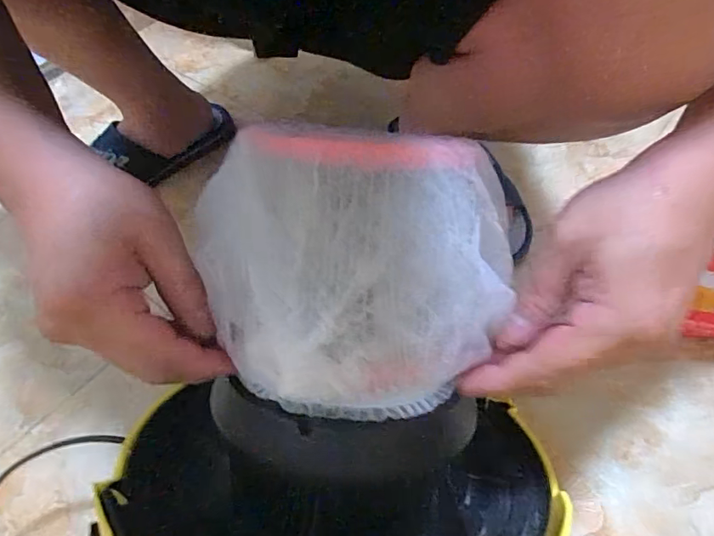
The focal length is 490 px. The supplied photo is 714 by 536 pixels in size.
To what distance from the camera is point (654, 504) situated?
0.388m

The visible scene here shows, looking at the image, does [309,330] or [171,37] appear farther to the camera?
[171,37]

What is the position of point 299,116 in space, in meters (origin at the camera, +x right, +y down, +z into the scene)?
(-0.088, -0.232, 0.759)

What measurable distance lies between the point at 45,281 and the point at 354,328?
13.6cm

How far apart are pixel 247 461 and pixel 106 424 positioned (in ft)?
0.844

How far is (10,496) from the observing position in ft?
1.415

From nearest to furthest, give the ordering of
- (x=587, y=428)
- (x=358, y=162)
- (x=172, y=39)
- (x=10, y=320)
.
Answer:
(x=358, y=162) → (x=587, y=428) → (x=10, y=320) → (x=172, y=39)

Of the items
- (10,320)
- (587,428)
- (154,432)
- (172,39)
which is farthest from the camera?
(172,39)

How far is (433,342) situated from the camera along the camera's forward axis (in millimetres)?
225

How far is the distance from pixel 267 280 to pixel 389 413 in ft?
0.290

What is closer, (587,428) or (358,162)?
(358,162)

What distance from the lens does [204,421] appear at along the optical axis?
29.2 cm

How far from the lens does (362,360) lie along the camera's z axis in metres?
0.221

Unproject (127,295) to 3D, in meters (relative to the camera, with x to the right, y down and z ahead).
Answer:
(-0.100, 0.012, 0.215)

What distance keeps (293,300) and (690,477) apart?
38.0cm

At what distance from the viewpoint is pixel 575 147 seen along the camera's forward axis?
625 mm

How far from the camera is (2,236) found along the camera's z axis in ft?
2.027

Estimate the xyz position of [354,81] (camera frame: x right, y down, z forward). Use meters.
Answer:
(-0.003, -0.279, 0.738)

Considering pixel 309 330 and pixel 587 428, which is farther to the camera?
pixel 587 428

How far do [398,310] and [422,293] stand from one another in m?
0.013

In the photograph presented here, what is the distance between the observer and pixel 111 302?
0.692 ft

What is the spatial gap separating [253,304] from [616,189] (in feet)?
0.572

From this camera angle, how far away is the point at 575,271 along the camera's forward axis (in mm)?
224
